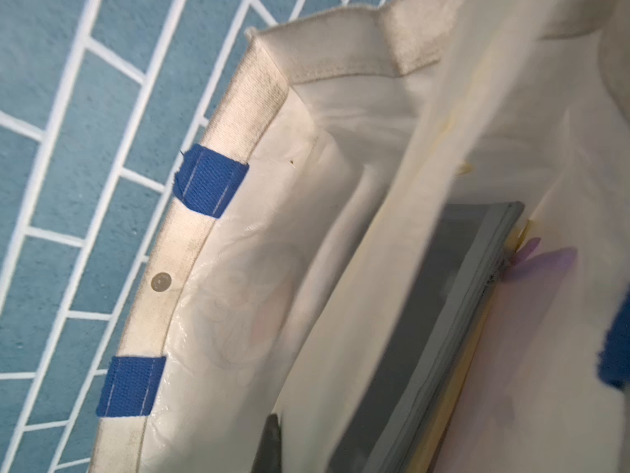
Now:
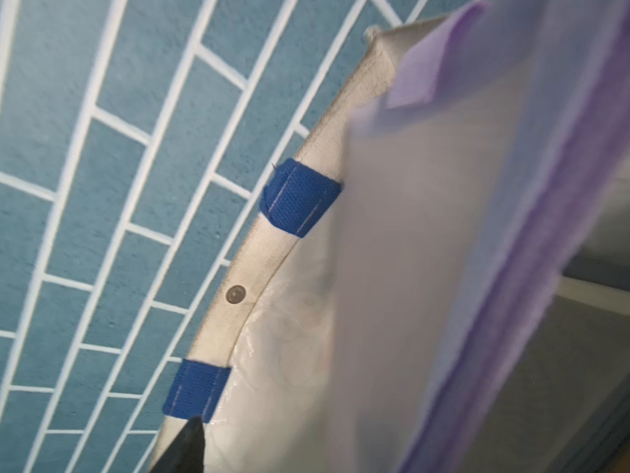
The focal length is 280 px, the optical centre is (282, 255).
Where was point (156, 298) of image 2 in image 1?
[72, 307]
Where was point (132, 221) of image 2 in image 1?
[32, 224]
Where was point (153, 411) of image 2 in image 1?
[84, 436]
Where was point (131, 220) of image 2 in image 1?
[31, 224]
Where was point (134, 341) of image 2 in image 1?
[50, 360]
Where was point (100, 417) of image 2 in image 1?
[16, 459]
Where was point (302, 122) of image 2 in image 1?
[205, 115]
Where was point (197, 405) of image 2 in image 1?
[134, 399]
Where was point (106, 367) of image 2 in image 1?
[19, 396]
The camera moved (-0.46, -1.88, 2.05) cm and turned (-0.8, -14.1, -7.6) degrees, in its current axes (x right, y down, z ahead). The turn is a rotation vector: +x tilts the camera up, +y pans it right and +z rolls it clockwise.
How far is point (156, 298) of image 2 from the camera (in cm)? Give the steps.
Same point in image 1: (72, 307)
Lens distortion: small
Corrected for the turn = (72, 307) rotated by (0.8, 14.1, 7.6) degrees = (161, 276)
Parallax in y = 276 - 298 = -22 px
Pixels from centre = 276 - 255 = 21 px
Depth = (focal length * move down - pixels from centre * move ahead) / parallax = (280 * (-1.88) - 21 * 2.05) / (-22) = (-526.4 - 43.05) / (-22) = -569.45 / (-22) = 25.9 cm
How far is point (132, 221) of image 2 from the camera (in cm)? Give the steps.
Same point in image 1: (32, 224)
Lens distortion: small
Corrected for the turn = (32, 224) rotated by (0.8, 14.1, 7.6) degrees = (140, 202)
Parallax in y = 202 - 221 = -19 px
Pixels from centre = 202 - 255 = -53 px
Depth = (focal length * move down - pixels from centre * move ahead) / parallax = (280 * (-1.88) - (-53) * 2.05) / (-19) = (-526.4 - (-108.65)) / (-19) = -417.75 / (-19) = 22.0 cm
